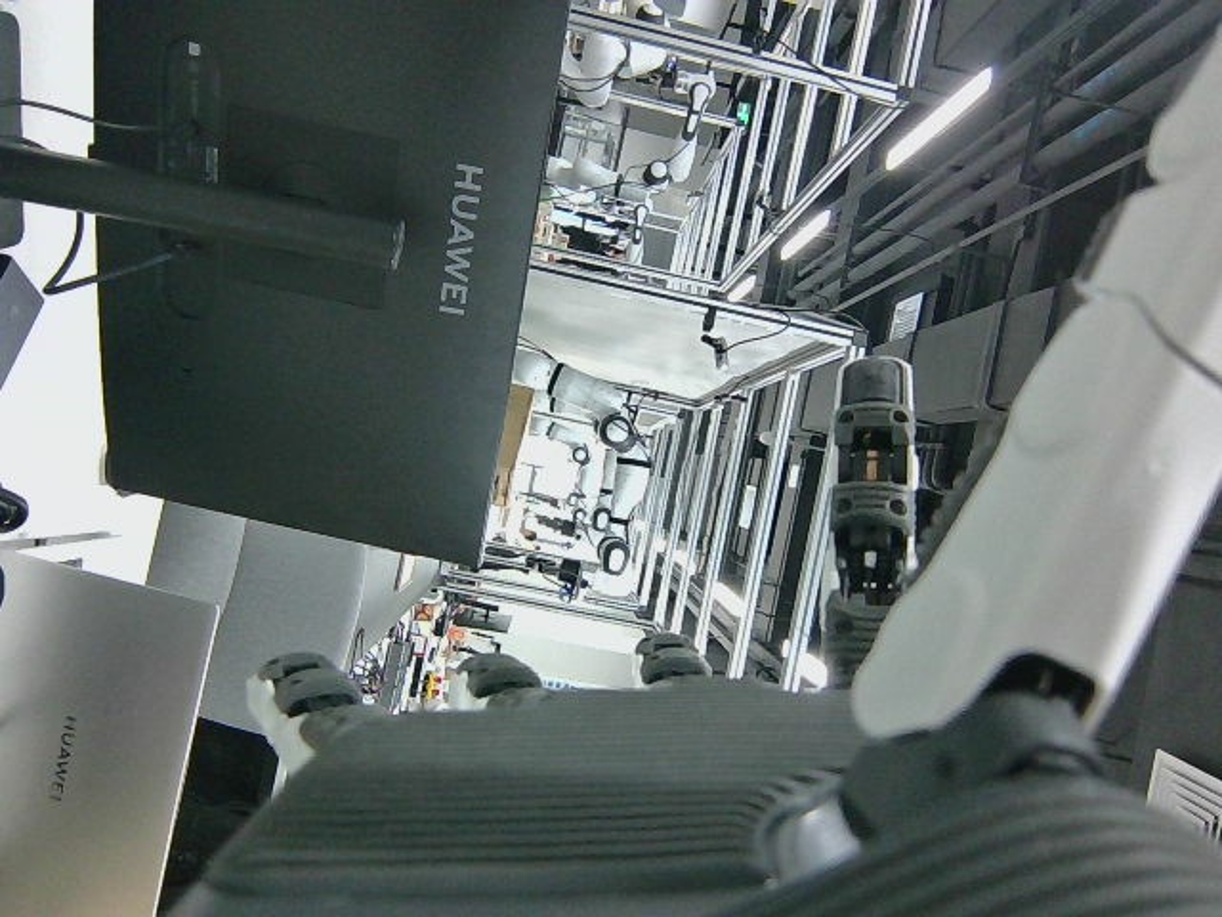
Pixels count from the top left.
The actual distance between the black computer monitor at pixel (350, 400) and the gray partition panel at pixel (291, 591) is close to 1205 mm.
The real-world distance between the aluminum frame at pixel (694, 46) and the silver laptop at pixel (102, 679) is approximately 2004 mm.
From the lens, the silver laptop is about 742 mm away.
